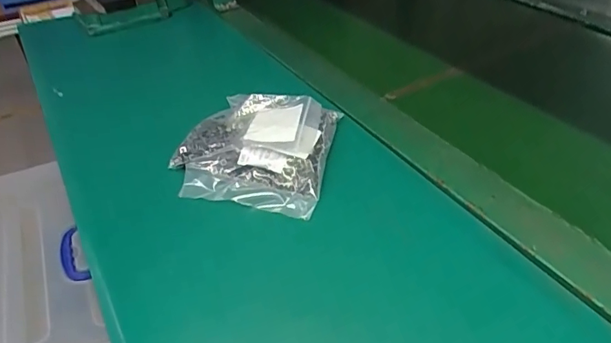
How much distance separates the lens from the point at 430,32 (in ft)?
3.763

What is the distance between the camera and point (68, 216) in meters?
1.048

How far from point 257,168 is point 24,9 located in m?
0.672

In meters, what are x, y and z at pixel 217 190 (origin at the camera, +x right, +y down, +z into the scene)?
(-0.083, 0.018, 0.447)

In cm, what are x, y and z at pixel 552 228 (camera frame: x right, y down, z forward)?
(20.7, 4.8, 39.8)

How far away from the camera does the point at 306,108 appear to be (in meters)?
0.496

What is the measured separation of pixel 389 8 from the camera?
4.203 ft

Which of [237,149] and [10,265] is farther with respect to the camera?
[10,265]

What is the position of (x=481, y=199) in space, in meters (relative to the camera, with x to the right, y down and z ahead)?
(0.157, 0.025, 0.424)

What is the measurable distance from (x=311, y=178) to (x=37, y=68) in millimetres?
734

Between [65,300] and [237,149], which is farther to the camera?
[65,300]

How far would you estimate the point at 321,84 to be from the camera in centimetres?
118.5

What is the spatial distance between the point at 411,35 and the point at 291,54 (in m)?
0.293

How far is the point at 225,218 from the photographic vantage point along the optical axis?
0.449 meters

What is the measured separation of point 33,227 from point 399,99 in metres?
0.861

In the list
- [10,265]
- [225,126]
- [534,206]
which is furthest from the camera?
[10,265]

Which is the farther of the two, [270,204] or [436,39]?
[436,39]

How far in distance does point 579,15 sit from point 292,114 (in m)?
0.540

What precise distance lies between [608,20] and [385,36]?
0.468 m

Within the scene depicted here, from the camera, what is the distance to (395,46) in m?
1.122

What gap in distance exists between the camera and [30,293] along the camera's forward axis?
1.008 meters

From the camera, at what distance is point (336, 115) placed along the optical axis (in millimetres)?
535

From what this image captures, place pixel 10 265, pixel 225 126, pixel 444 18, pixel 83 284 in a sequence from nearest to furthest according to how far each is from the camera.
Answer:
pixel 225 126 → pixel 83 284 → pixel 10 265 → pixel 444 18
